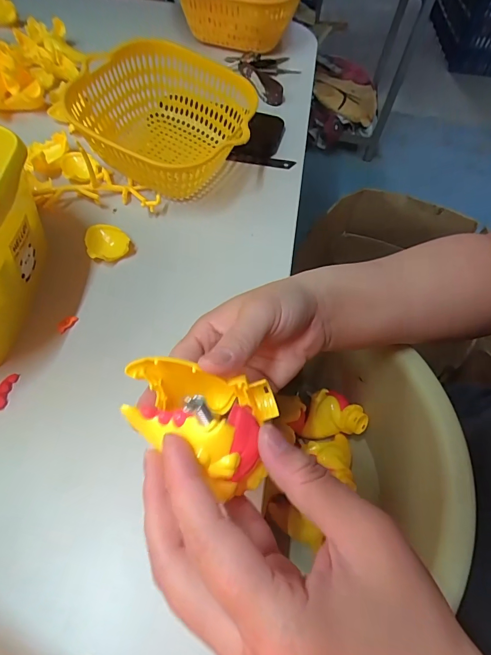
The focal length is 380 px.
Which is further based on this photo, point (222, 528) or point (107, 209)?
point (107, 209)

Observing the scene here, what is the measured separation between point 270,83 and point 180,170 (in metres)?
0.273

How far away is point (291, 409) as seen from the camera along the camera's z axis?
41.3cm

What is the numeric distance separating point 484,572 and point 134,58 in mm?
572

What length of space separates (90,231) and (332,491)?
0.318 m

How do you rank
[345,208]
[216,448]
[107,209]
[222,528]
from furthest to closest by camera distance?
[345,208], [107,209], [216,448], [222,528]

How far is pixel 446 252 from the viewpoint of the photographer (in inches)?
12.68

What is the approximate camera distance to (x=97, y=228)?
0.366m

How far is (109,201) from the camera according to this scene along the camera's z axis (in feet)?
1.324

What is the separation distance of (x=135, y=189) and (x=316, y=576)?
1.278 feet

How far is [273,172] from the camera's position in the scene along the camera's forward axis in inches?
17.75

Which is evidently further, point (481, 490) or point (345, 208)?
point (345, 208)

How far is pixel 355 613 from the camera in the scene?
128mm

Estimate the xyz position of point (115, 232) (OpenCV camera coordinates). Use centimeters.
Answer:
(-12.6, -9.2, 36.7)

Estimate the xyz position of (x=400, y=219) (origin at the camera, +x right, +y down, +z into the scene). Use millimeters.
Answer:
(398, -277, 975)

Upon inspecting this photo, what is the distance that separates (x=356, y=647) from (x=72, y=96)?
45.2 cm

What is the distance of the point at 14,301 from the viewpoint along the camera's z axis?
11.74 inches

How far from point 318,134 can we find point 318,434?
56.47 inches

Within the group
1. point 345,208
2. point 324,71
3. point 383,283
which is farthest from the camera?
point 324,71

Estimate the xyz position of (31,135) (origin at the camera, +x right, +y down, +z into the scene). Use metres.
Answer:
(-0.271, -0.243, 0.482)

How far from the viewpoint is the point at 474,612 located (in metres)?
0.265

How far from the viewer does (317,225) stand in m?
1.031
